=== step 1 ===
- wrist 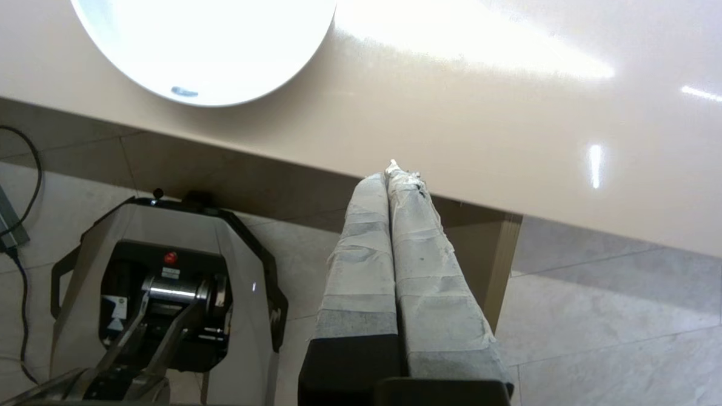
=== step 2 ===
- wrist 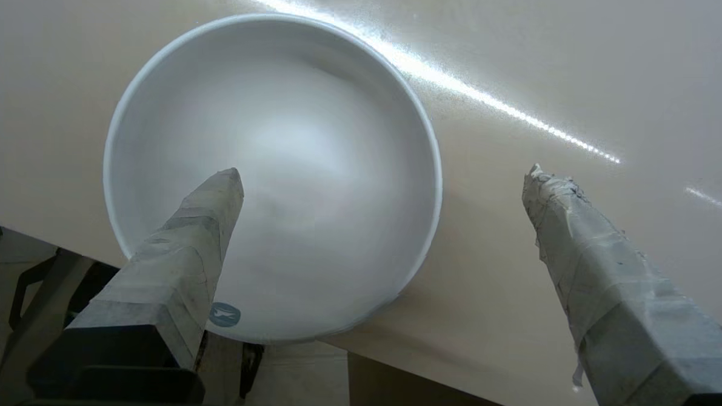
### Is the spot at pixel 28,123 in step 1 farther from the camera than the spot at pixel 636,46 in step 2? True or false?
True

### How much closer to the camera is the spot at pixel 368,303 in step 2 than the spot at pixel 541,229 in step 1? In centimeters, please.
114.5cm

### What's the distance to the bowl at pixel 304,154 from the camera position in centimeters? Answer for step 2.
18.8cm

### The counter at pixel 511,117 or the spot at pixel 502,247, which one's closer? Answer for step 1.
The counter at pixel 511,117

